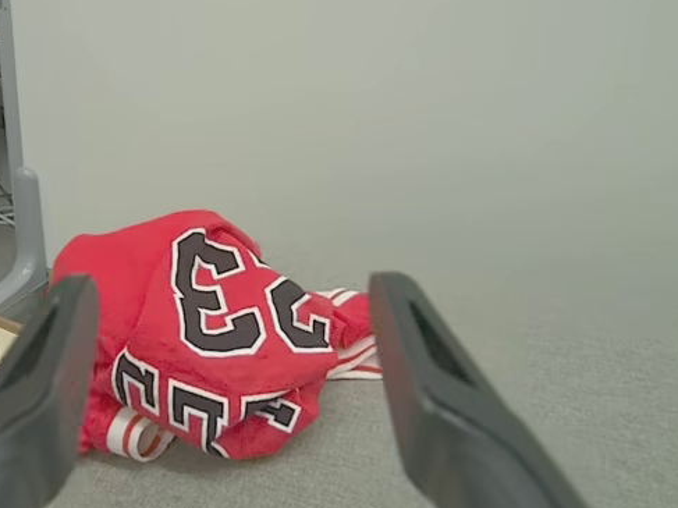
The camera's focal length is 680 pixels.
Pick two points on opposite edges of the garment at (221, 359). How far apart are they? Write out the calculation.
Real size: about 13.2 cm
Opposite edges: (195, 211), (239, 459)
Apparent size = sqrt((239 - 195)^2 + (459 - 211)^2) = 252 px
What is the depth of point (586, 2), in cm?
71.1
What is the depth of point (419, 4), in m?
0.77
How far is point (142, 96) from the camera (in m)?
0.94
